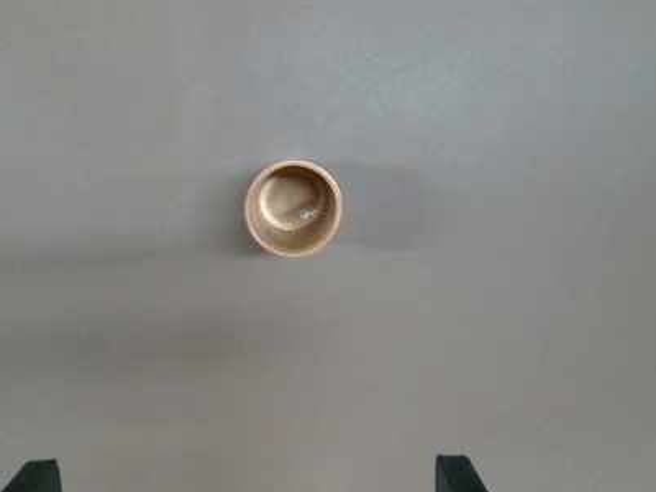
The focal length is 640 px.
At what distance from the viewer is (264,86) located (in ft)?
2.066

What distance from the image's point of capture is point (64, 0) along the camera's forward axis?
0.606 m

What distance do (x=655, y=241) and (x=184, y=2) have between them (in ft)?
1.766

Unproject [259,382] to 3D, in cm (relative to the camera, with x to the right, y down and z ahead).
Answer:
(-7.3, 14.6, 67.6)

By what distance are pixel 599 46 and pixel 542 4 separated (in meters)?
0.072

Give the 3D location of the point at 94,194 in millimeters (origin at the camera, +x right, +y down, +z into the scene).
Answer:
(-240, -53, 637)

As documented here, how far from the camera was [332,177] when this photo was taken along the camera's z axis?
588 millimetres

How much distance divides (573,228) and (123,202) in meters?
0.463

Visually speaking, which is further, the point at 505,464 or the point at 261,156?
the point at 505,464

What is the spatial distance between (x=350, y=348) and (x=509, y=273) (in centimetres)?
18.3

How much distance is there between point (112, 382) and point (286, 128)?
1.070ft

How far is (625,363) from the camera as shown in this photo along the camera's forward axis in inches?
27.32

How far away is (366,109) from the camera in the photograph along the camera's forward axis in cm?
63.9

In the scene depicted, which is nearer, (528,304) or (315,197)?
(315,197)

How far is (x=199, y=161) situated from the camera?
638 millimetres

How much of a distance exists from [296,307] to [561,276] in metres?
0.279

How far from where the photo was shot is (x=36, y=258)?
643mm

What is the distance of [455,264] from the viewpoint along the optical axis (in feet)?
2.190

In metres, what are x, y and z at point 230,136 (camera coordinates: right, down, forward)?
(-0.099, -0.110, 0.636)

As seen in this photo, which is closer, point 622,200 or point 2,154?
point 2,154

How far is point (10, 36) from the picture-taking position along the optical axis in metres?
0.608
